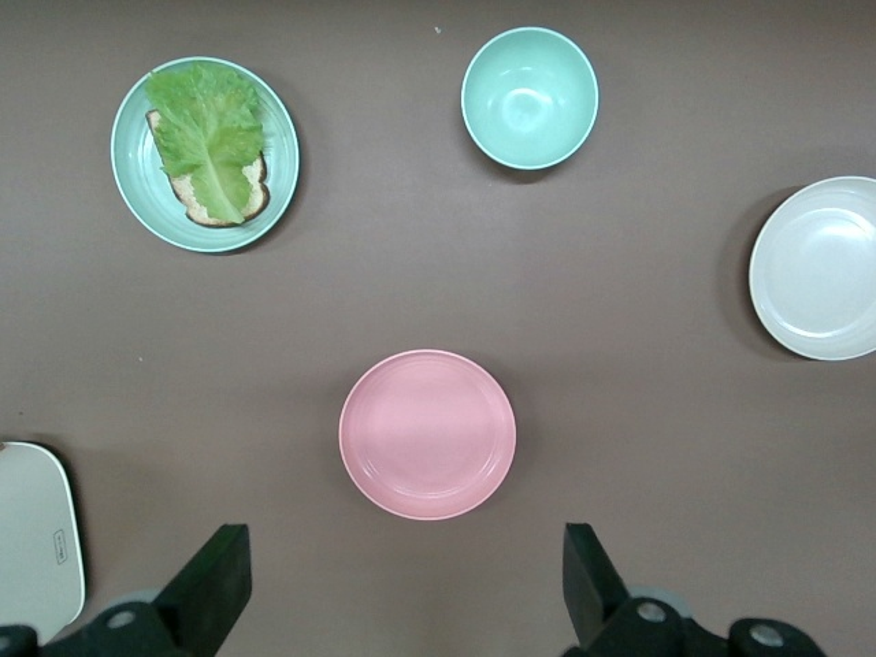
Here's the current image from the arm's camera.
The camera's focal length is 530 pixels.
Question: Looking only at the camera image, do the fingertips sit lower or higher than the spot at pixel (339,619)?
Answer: higher

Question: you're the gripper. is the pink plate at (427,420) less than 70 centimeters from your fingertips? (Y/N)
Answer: Y

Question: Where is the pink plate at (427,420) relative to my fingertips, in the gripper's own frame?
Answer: left: 0.7 centimeters, down: 7.6 centimeters, forward: 44.1 centimeters

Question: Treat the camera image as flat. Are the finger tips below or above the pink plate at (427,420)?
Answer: below

